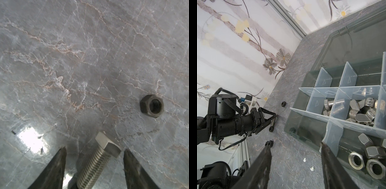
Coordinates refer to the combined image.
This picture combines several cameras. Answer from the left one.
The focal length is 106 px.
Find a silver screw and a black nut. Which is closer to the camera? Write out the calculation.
Silver screw: at (97, 163), depth ≈ 9.3 cm
Black nut: at (151, 105), depth ≈ 11.6 cm
Depths: 9.3 < 11.6
Answer: silver screw
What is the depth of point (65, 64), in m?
0.107
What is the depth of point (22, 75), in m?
0.099
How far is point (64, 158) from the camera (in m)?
0.090
